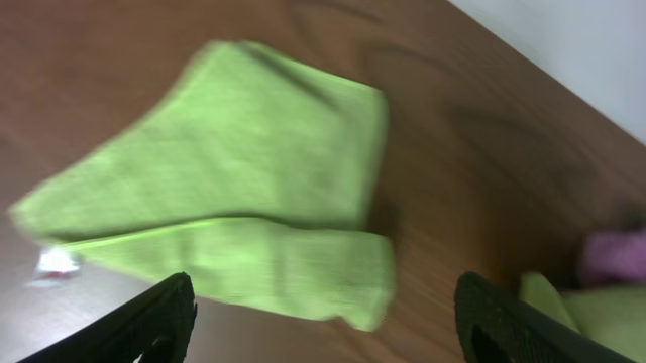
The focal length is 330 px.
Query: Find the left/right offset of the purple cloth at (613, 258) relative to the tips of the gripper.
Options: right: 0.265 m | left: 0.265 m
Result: right: 0.265 m
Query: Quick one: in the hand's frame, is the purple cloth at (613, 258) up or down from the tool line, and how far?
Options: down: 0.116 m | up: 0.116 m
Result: down: 0.116 m
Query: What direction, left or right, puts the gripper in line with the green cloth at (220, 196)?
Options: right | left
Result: left
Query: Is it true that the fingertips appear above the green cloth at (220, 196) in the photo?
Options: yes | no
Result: no
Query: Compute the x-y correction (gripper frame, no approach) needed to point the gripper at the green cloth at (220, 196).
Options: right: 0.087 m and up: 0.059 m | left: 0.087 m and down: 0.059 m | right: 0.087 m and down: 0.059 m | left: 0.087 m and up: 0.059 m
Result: left: 0.087 m and down: 0.059 m
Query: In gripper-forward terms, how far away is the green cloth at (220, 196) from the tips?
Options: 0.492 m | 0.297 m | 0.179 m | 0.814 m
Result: 0.179 m
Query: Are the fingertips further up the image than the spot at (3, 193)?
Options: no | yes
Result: no
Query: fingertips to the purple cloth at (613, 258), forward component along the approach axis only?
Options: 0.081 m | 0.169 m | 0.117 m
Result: 0.169 m
